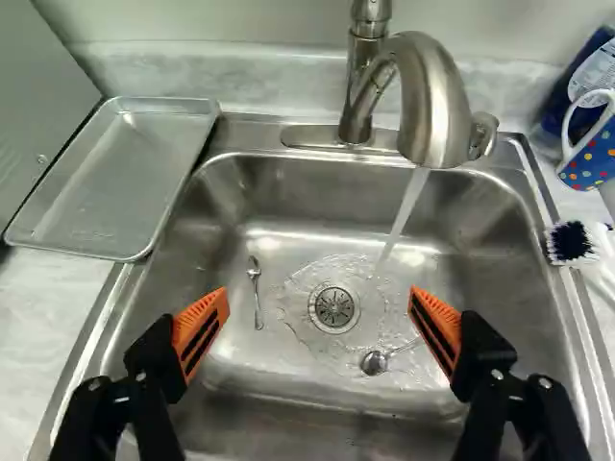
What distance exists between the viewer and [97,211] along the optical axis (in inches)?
13.70

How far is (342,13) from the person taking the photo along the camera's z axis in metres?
0.338

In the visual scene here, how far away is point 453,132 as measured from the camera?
15.5 cm

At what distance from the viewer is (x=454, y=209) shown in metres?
0.436

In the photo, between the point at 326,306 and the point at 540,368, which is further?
the point at 326,306

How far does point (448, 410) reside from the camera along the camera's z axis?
399mm

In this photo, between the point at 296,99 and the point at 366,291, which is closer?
the point at 296,99

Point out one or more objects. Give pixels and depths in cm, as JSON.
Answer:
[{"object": "sink", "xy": [287, 374], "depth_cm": 44.3}, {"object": "faucet", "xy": [438, 106], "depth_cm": 15.5}]

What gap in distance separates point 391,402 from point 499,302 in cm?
25.5

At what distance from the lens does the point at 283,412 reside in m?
0.383

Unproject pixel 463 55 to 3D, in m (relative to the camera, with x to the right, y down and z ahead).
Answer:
(0.238, -0.301, 0.363)

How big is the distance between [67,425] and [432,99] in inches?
9.97

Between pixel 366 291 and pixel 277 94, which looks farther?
pixel 366 291

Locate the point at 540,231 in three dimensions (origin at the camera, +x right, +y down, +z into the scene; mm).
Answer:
(324, -12, 326)

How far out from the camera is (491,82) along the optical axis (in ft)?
1.219

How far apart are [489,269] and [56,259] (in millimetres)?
680

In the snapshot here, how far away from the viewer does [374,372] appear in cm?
43.9

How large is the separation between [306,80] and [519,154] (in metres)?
0.396
